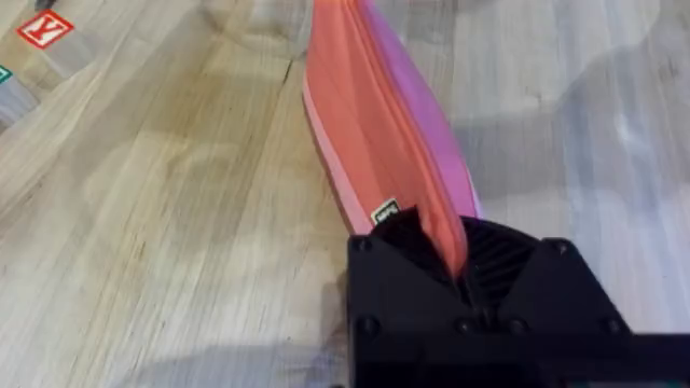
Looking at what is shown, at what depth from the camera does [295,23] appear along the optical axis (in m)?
0.348

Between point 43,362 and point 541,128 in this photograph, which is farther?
point 541,128

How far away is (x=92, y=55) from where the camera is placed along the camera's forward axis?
310mm

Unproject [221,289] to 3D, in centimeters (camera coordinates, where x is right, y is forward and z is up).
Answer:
(-7.5, 24.4, -5.7)

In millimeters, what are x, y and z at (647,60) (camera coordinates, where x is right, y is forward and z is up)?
(282, 363, 127)

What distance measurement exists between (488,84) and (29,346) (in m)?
0.370

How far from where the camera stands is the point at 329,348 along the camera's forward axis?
23.4 cm

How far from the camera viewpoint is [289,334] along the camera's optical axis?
23.6cm

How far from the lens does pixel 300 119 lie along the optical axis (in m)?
0.304

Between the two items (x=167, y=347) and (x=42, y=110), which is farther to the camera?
(x=42, y=110)

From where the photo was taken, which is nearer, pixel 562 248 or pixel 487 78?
pixel 562 248

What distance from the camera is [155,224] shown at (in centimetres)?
25.9

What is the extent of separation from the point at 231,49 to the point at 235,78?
3.2cm

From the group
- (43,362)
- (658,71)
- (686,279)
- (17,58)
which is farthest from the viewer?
(658,71)

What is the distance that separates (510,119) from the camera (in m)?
0.320

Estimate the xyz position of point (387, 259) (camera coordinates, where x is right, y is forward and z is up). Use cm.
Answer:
(1.5, 13.0, -2.0)

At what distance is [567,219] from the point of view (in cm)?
28.4

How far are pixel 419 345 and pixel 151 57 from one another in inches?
12.59

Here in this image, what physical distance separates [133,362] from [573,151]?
1.117ft

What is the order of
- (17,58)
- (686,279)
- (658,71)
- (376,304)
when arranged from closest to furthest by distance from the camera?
(376,304) < (686,279) < (17,58) < (658,71)

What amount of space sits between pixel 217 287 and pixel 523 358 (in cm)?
19.6

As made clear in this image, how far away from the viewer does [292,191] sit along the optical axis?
277 millimetres

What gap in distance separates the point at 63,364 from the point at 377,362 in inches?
8.45
